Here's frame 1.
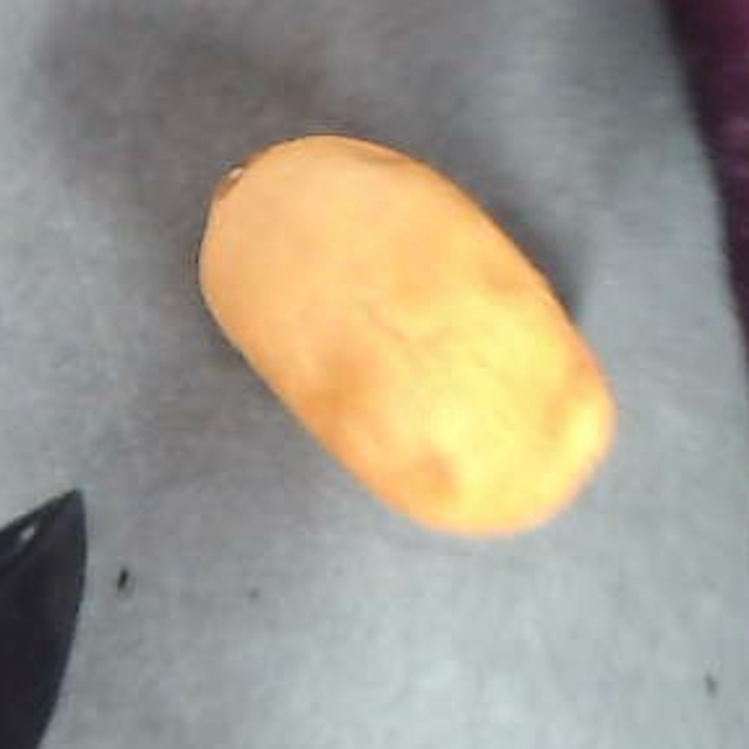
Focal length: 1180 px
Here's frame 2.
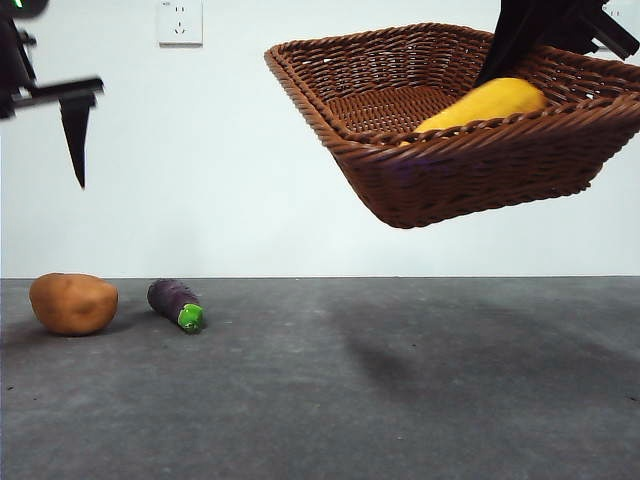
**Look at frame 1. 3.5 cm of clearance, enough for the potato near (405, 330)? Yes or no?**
no

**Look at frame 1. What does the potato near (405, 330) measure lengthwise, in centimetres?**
9.6

